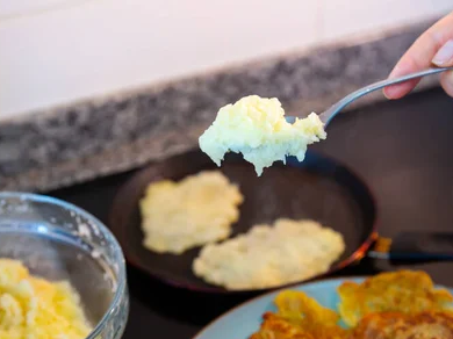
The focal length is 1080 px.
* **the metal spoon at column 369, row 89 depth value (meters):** 0.559
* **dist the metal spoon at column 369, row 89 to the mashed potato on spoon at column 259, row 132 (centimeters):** 6.6
